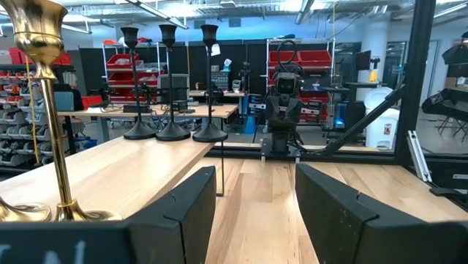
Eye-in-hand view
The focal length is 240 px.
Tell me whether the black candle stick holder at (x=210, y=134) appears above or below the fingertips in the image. The black candle stick holder at (x=210, y=134) appears above the fingertips in the image.
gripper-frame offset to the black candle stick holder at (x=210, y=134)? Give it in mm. In the end effector's frame, the offset from the fingertips to the black candle stick holder at (x=210, y=134) is 58 mm left, 93 mm down and 310 mm forward.
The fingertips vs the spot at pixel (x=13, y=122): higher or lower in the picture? In the picture, the fingertips appear lower than the spot at pixel (x=13, y=122).
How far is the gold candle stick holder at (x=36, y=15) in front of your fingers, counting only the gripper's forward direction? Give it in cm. It's 5.3 cm.
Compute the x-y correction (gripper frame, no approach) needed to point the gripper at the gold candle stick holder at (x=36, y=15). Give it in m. The sideways and vertical offset from the gripper's axis to the gold candle stick holder at (x=36, y=15) is 0.125 m left and 0.074 m up.
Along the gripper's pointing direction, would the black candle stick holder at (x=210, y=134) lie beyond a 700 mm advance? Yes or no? no
